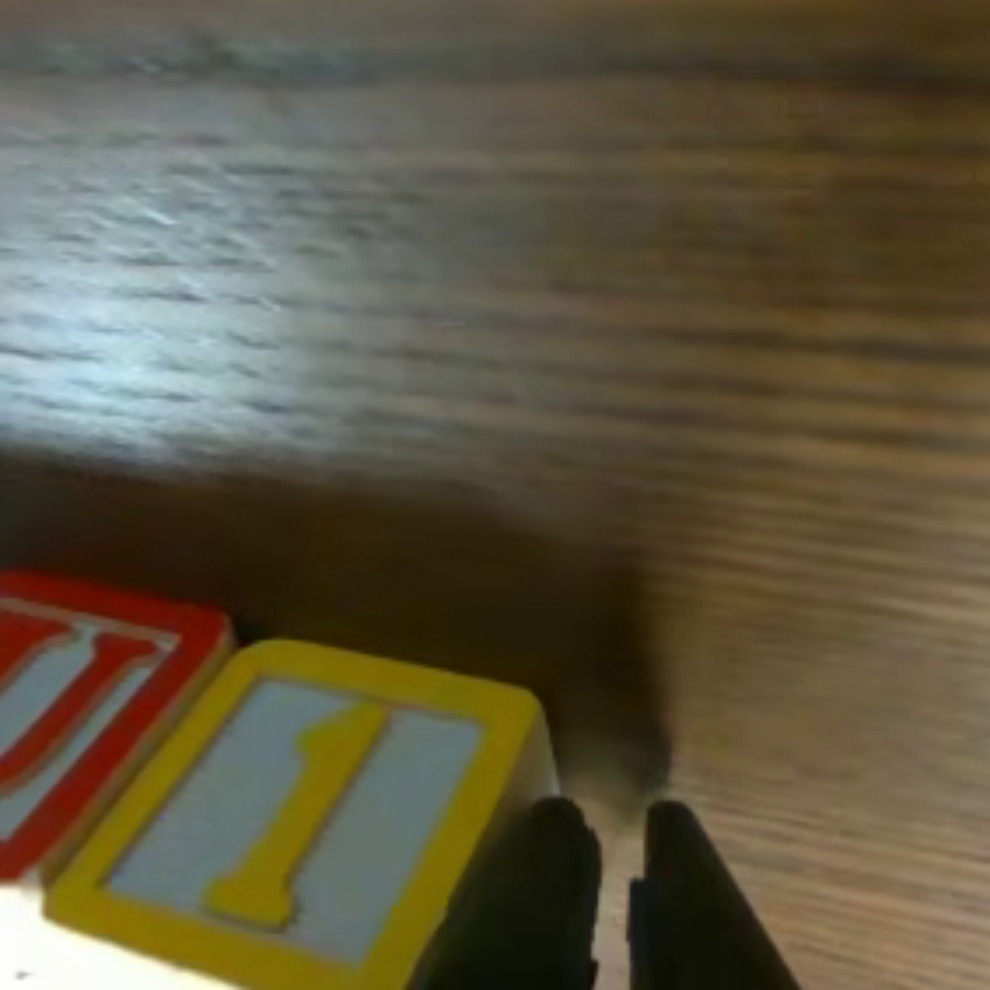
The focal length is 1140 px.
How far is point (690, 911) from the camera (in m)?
0.072
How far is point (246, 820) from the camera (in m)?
0.087
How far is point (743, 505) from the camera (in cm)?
7.8
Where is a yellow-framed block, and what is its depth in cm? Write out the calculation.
Location: (201, 939)
Endpoints: (203, 970), (426, 670)
Size in the image = sqrt((426 - 203)**2 + (970 - 670)**2) = 374 px
Real size ~ 2.8 cm
Distance from the camera = focal length * real size / size in the image = 1140 * 2.8 / 374 = 8.5 cm
